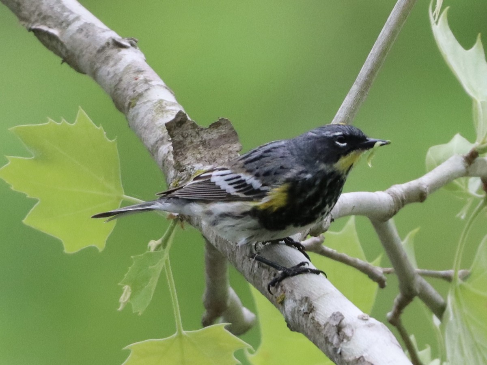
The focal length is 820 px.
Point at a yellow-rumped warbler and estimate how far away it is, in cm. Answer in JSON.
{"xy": [268, 187], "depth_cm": 34.6}
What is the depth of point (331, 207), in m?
0.336
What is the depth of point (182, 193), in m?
0.342
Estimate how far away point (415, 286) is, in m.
0.369
